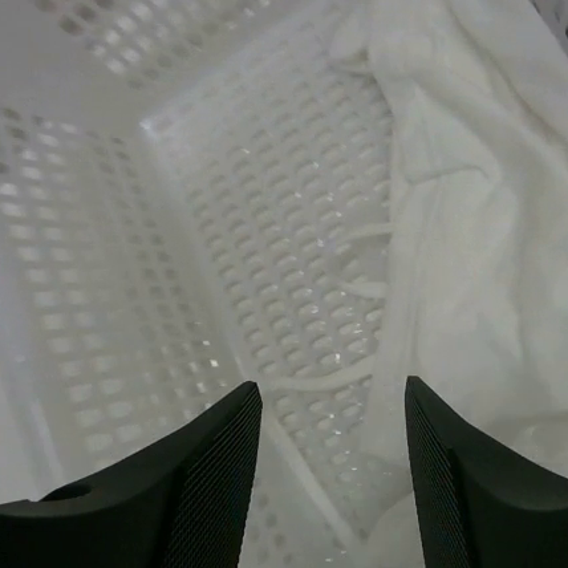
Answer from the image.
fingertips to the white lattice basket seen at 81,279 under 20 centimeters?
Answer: Yes.
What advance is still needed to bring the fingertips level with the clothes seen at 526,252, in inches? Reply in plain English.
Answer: The forward distance from the fingertips along the gripper's pointing direction to the clothes seen at 526,252 is 3.4 inches.
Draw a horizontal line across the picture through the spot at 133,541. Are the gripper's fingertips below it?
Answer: No.
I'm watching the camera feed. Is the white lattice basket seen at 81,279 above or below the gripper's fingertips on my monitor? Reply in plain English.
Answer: In the picture, the white lattice basket seen at 81,279 is above the gripper's fingertips.
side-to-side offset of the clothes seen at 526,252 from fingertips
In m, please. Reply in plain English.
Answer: The left/right gap between the gripper fingers and the clothes seen at 526,252 measures 0.083 meters right.
